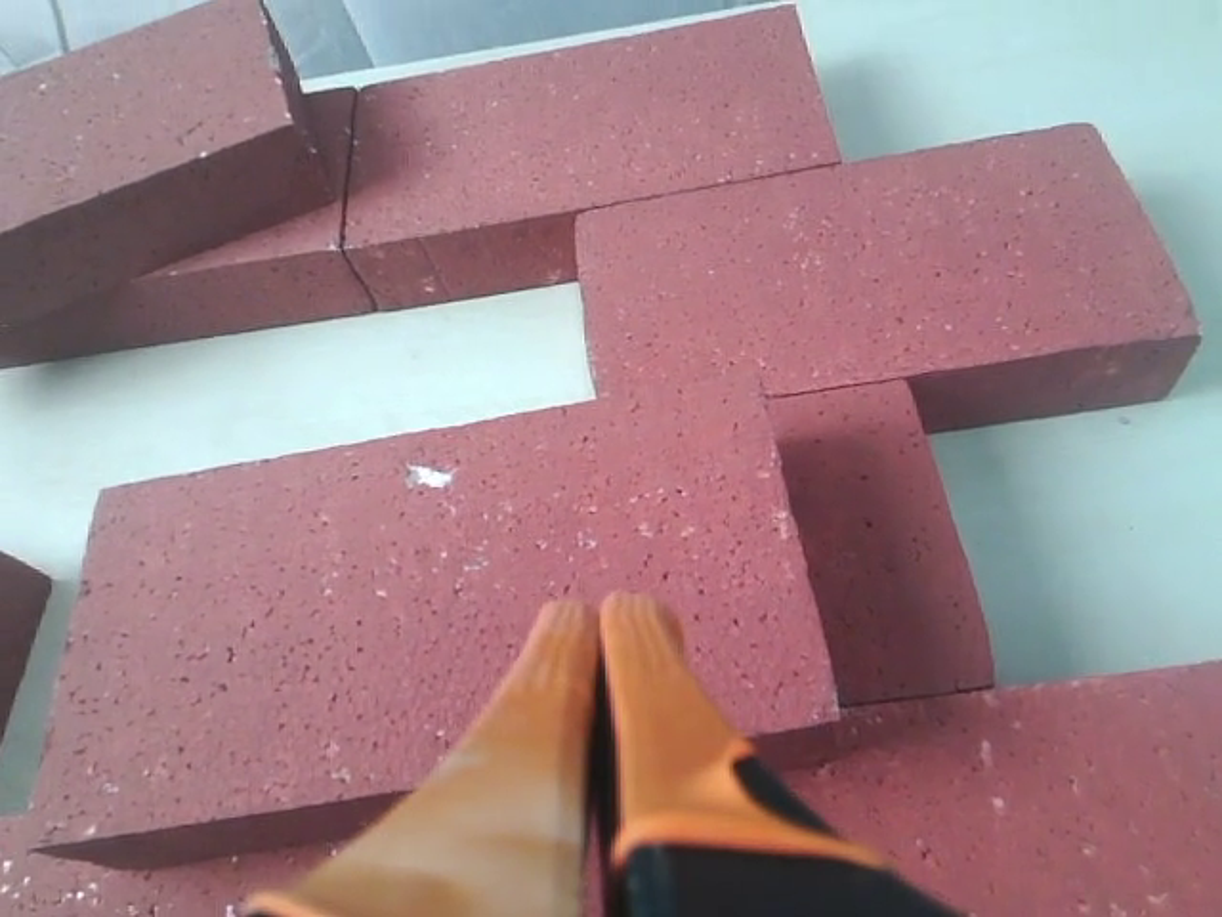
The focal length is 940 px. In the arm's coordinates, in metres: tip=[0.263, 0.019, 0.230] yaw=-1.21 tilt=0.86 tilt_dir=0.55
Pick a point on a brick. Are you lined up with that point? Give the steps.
Brick: pixel (478, 163)
Spot straight below the gripper: (726, 818)
Offset right in the image ≈ -0.110 m
Offset up in the image ≈ 0.301 m
Image right, in the arm's axes = (cos(yaw), sin(yaw)) = (cos(-1.21), sin(-1.21)) = (0.353, -0.936)
Image up, in the arm's axes = (-sin(yaw), cos(yaw)) = (0.936, 0.353)
Move = offset right · image right + offset up · image up = -0.110 · (0.353, -0.936) + 0.301 · (0.936, 0.353) = (0.243, 0.209) m
New position = tip + move = (0.263, 0.019) + (0.243, 0.209) = (0.506, 0.228) m
Length of the move = √(0.243² + 0.209²) = 0.321 m
Lined up (within 0.02 m)? 0.321 ≥ 0.02, so no
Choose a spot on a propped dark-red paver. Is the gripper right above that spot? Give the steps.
Propped dark-red paver: pixel (298, 621)
Spot straight below the gripper: (726, 818)
Offset right in the image ≈ -0.127 m
Offset up in the image ≈ 0.053 m
Image right, in the arm's axes = (cos(yaw), sin(yaw)) = (cos(-1.21), sin(-1.21)) = (0.353, -0.936)
Image up, in the arm's axes = (-sin(yaw), cos(yaw)) = (0.936, 0.353)
Move = offset right · image right + offset up · image up = -0.127 · (0.353, -0.936) + 0.053 · (0.936, 0.353) = (0.005, 0.138) m
New position = tip + move = (0.263, 0.019) + (0.005, 0.138) = (0.268, 0.157) m
Length of the move = √(0.005² + 0.138²) = 0.138 m
Lined up (within 0.02 m)? 0.138 ≥ 0.02, so no
